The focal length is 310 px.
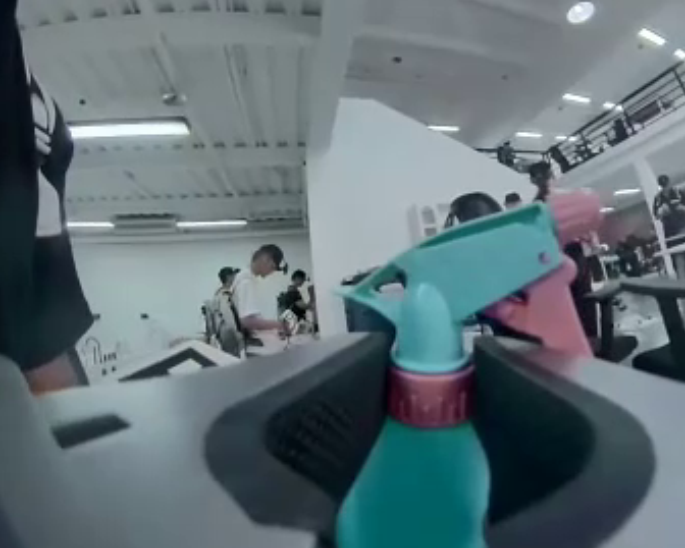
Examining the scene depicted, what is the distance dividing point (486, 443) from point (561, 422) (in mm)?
48

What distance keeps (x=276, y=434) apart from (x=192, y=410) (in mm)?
19

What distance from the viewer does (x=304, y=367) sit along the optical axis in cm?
8.9

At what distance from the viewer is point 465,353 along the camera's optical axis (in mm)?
107

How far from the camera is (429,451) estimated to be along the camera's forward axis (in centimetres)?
11.0

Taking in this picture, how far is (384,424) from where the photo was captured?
0.12 m

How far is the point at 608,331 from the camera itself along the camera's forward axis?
0.92 metres

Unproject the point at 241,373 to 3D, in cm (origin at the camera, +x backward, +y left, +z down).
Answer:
(-8.4, 2.6, 2.6)

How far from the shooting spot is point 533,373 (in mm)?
76

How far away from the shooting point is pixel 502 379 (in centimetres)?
9.0

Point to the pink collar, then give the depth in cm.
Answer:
(431, 396), 10.5 cm

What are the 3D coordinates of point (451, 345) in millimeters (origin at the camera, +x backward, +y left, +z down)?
(-107, -37, 27)

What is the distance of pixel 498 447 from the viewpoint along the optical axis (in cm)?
9.8
